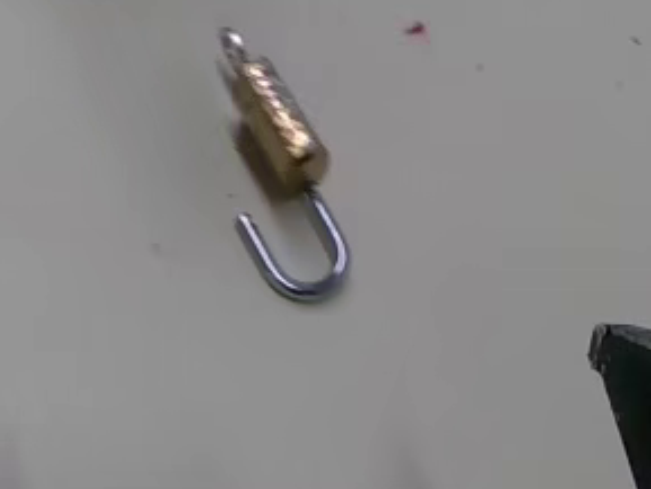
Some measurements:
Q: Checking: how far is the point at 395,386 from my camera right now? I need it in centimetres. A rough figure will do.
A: 18 cm
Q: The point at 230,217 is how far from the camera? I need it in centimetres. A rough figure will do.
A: 19 cm
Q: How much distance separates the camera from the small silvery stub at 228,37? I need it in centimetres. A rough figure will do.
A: 20 cm
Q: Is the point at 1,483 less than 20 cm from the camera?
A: Yes
